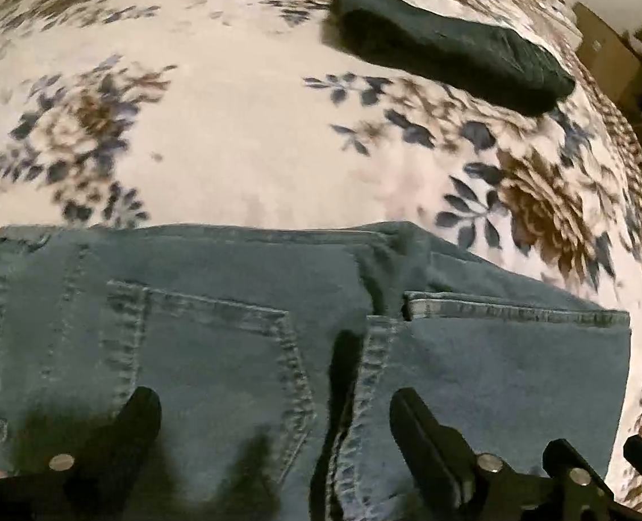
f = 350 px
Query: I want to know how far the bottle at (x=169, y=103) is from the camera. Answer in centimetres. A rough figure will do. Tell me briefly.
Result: I'd need a view that shows the bottle, and this one doesn't.
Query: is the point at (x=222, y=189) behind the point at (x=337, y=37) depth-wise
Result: Nope.
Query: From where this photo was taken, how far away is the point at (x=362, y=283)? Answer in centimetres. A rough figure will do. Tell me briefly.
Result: The z-distance from the camera to the point at (x=362, y=283) is 21 cm.
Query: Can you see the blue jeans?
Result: Yep.
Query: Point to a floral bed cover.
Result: (x=215, y=99)
